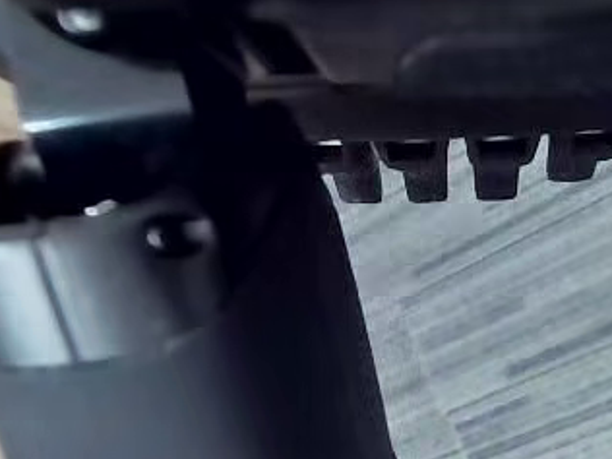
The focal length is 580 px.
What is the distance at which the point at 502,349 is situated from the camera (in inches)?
22.76

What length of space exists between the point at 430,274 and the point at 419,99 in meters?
0.58

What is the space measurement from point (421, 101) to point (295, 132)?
15mm

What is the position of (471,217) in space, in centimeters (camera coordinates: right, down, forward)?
(17.8, -1.3, 61.4)

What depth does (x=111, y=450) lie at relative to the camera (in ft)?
0.18

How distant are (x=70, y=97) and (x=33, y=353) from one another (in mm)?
21

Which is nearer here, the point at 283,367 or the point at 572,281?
the point at 283,367

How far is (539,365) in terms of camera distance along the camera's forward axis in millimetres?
556

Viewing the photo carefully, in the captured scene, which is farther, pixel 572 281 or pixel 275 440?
pixel 572 281

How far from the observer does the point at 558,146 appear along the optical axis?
9.4 centimetres

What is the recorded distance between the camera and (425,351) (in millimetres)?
625

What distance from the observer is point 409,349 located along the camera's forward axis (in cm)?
63.5

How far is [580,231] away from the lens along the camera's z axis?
55.0cm

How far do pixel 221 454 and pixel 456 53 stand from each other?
44mm

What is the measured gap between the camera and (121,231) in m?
0.05

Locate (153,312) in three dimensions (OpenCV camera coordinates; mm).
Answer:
(-12, 7, 52)

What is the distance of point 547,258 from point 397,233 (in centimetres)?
17.2

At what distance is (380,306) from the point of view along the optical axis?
0.66 m

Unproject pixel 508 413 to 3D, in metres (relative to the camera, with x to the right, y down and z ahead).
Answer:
(0.207, 0.191, 0.568)
